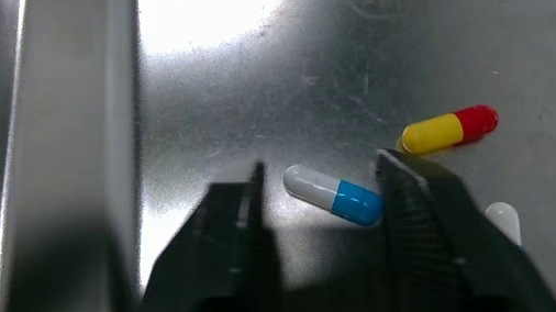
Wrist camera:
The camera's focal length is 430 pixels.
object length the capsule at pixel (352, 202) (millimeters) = 24
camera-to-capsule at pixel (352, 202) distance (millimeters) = 100
